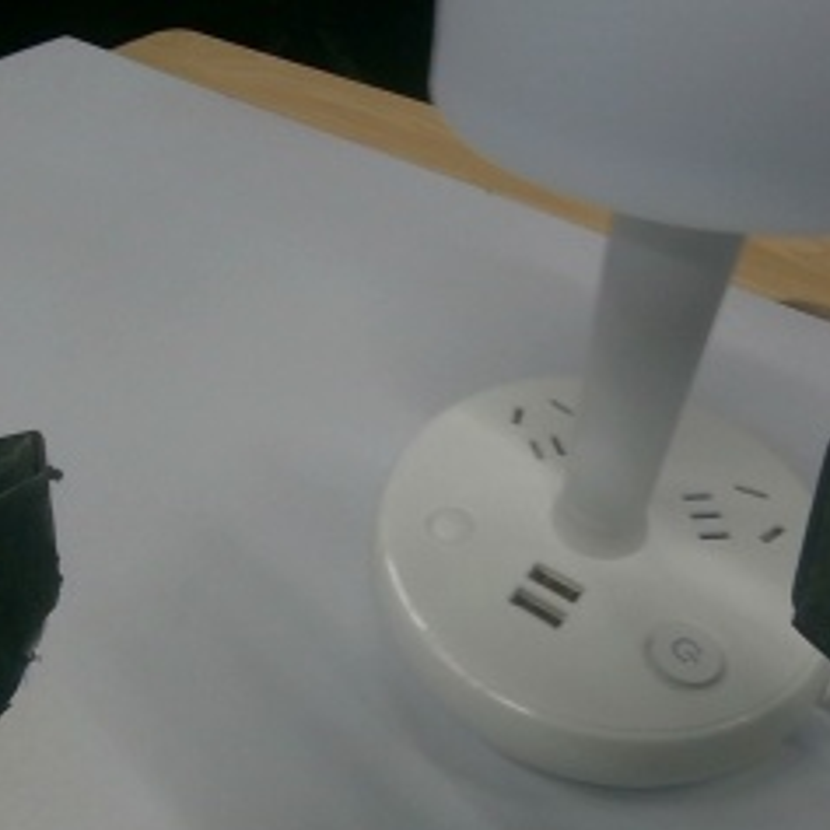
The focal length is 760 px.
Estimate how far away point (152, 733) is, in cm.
19.8
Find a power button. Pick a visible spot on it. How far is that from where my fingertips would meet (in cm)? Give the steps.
Where the fingertips would meet: pixel (405, 464), depth ≈ 11.2 cm
Power button: pixel (684, 656), depth ≈ 17.0 cm
Ahead = object depth − fingertip depth = 17.0 − 11.2 = 5.8 cm
Right of the fingertips ≈ 6.7 cm
Down from the fingertips ≈ 4.7 cm
Distance = √(ahead² + right² + down²) = √(5.8² + 6.7² + 4.7²) = 10.0 cm
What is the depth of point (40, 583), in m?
0.08
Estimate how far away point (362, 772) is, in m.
0.19
